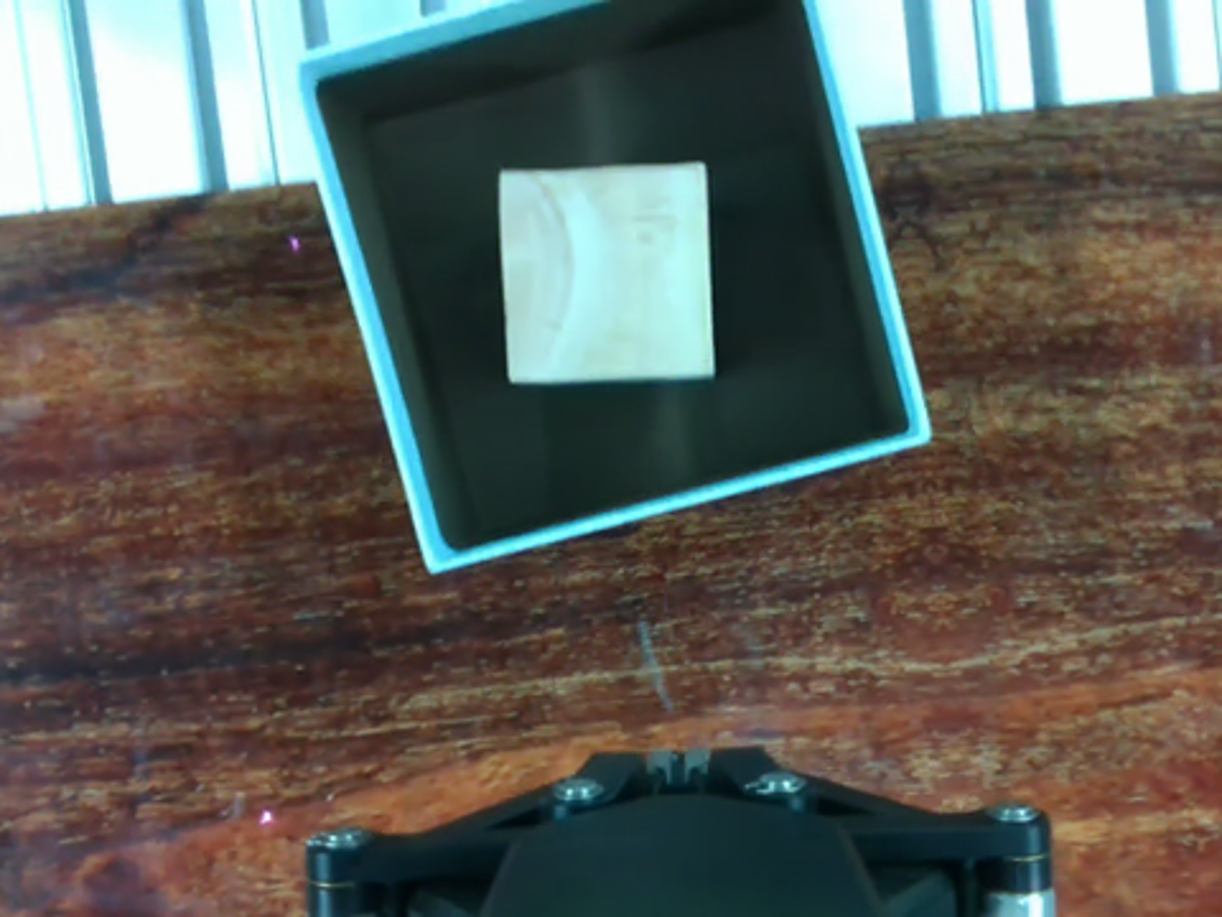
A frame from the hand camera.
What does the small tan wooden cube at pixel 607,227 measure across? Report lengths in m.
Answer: 0.058 meters
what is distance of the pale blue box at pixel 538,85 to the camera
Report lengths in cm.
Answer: 38.2 centimeters
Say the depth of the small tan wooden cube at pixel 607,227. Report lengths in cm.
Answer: 32.8 centimeters
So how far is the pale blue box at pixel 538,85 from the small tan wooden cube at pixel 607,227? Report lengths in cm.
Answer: 8.5 centimeters
